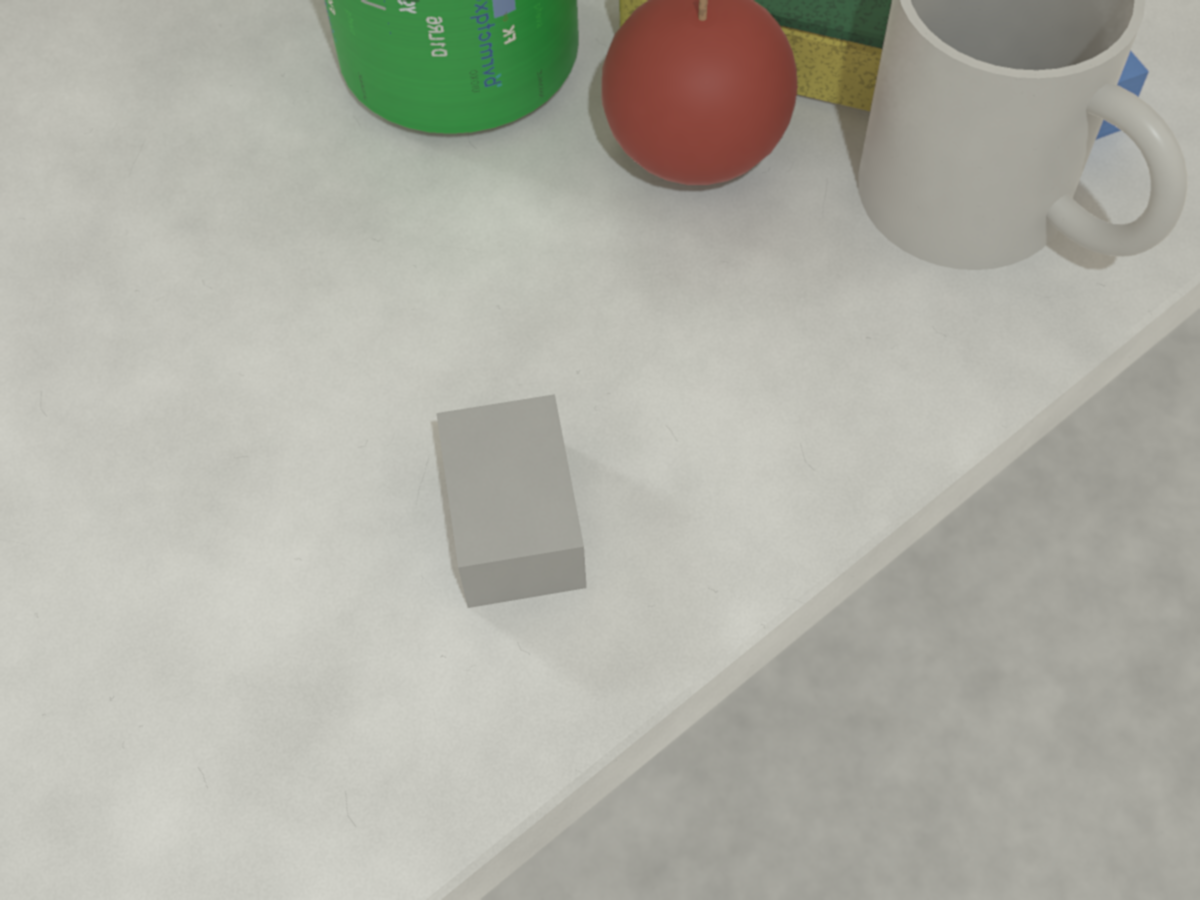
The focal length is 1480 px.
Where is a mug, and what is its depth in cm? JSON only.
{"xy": [1007, 132], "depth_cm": 42.8}
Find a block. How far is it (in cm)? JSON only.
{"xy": [511, 501], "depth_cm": 41.2}
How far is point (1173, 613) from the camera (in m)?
1.29
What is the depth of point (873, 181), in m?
0.48
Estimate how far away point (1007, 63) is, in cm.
49.2
